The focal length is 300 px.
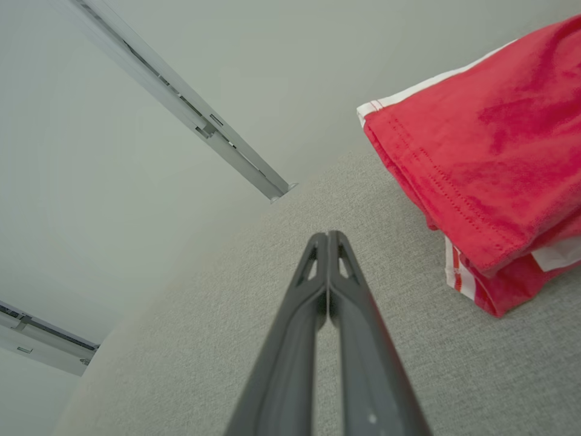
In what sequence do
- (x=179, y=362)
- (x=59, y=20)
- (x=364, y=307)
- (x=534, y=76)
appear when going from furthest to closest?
(x=59, y=20), (x=179, y=362), (x=534, y=76), (x=364, y=307)

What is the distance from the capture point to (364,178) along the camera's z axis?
1.077 feet

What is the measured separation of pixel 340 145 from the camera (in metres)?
0.76

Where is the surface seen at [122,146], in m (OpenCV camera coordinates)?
(-0.422, -0.182, 0.787)

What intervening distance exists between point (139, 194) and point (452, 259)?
2.844 feet

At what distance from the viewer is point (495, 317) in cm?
15.3

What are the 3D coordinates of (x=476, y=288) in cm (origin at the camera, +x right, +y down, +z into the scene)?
(10.5, 4.0, 15.9)

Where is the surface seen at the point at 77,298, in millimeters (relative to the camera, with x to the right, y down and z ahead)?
(-750, 286, 1105)

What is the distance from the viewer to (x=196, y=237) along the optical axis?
949 millimetres

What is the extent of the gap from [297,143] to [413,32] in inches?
14.08

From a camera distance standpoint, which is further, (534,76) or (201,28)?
(201,28)

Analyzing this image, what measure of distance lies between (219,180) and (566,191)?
79.5 centimetres

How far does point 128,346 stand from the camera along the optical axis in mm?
511

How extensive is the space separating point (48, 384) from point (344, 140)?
1.12m

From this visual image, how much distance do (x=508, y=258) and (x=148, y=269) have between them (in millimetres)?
1072

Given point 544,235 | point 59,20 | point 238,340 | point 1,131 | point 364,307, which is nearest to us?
point 364,307

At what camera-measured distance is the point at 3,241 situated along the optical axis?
964mm

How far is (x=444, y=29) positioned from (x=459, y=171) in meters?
0.65

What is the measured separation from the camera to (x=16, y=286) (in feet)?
3.51

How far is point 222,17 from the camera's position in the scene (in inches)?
24.26

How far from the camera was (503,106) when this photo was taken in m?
0.15

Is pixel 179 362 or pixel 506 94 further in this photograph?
pixel 179 362
